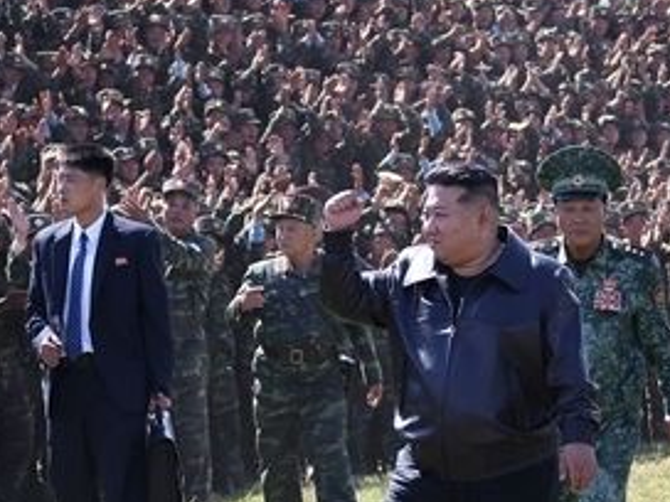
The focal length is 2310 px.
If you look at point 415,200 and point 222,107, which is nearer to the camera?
point 415,200

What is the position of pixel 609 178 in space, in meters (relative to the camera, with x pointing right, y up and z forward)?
(1.08, 0.29, 9.02)

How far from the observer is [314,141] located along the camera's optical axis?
21.6 meters

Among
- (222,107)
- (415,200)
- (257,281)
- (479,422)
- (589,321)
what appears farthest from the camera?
(222,107)

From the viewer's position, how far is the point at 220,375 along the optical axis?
15.3 meters

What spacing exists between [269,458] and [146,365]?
3328mm

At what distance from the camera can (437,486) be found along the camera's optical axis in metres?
6.78

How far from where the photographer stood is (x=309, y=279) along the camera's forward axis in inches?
503

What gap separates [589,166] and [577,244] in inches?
14.5

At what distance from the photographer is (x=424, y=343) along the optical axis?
6771 mm

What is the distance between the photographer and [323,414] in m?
12.8

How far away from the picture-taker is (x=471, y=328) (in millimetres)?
6688

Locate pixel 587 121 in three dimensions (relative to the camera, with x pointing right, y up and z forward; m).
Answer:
(2.76, 1.41, 25.14)

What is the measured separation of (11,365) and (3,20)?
8467mm

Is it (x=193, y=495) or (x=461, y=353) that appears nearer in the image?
(x=461, y=353)

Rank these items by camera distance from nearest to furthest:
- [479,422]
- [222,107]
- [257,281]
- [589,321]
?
[479,422] → [589,321] → [257,281] → [222,107]

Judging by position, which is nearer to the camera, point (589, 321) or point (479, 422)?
point (479, 422)

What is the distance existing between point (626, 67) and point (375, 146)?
624 cm

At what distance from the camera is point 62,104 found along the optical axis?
2051 centimetres

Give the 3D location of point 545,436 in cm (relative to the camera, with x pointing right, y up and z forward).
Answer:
(62, -55, 682)

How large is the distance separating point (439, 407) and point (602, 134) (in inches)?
728

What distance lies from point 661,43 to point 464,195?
23523 mm

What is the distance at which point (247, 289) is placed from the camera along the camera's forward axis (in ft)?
41.9
